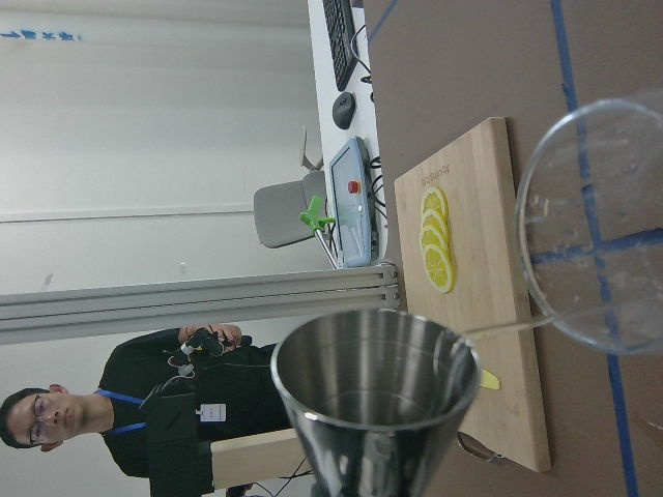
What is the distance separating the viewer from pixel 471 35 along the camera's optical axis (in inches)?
19.96

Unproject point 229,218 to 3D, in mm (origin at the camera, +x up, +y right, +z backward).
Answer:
(175, -554, -2608)

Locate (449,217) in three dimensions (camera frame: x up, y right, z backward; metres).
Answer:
(0.038, 0.132, -0.541)

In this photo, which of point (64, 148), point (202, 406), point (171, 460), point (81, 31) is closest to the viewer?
point (171, 460)

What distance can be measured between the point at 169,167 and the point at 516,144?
237.5cm

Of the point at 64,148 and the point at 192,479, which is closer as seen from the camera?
the point at 192,479

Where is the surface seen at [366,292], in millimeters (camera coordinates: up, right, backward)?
(-60, 50, -703)

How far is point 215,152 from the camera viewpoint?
2636mm

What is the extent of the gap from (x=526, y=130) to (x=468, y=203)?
9.5 cm

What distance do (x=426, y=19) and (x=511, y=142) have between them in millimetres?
238

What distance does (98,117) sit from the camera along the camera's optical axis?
249.5 cm

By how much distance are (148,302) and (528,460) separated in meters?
0.476

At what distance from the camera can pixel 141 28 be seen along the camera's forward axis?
228.3cm

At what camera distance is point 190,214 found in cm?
255.6

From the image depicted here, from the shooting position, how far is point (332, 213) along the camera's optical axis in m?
1.331

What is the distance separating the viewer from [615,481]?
36.5 cm

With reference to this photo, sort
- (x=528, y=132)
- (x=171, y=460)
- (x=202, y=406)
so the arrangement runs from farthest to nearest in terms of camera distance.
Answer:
(x=202, y=406) > (x=171, y=460) > (x=528, y=132)

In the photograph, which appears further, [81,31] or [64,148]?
[64,148]

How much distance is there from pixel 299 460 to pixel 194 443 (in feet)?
0.899

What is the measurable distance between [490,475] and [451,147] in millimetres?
364

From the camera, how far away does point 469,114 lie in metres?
0.519

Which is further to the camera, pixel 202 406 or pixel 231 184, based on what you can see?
pixel 231 184

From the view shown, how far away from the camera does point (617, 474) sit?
14.26 inches
